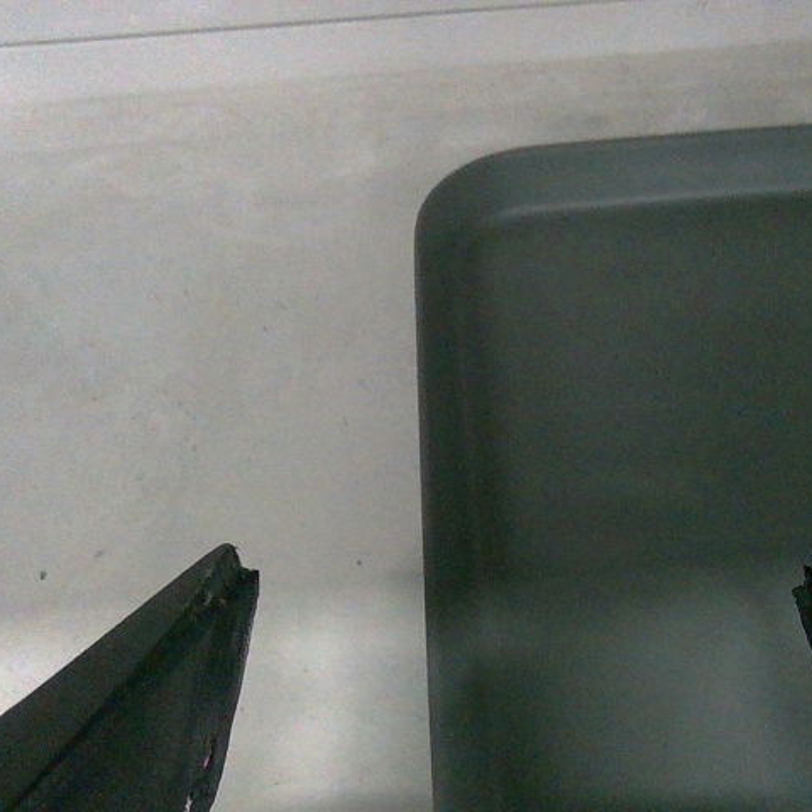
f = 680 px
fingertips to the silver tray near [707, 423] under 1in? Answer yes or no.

no

